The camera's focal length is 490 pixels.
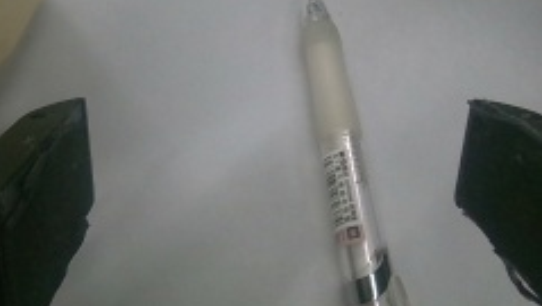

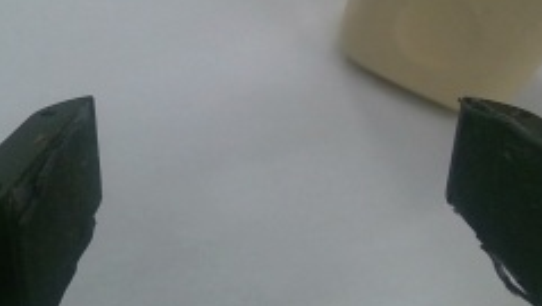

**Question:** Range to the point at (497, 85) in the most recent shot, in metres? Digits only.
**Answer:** 0.206

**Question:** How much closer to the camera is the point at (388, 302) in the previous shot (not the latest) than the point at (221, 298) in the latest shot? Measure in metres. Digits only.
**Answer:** 0.049

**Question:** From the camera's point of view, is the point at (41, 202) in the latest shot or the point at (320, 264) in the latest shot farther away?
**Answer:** point at (320, 264) in the latest shot

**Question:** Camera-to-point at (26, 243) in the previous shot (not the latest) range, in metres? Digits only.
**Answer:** 0.067

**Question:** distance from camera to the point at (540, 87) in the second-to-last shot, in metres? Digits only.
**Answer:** 0.176

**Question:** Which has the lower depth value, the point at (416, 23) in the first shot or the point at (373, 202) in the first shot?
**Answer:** point at (373, 202) in the first shot

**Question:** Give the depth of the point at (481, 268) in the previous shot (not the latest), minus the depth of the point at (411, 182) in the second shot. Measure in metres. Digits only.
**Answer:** -0.071

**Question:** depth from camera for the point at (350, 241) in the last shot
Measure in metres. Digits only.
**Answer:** 0.187

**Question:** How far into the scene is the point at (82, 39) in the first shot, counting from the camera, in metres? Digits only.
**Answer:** 0.135

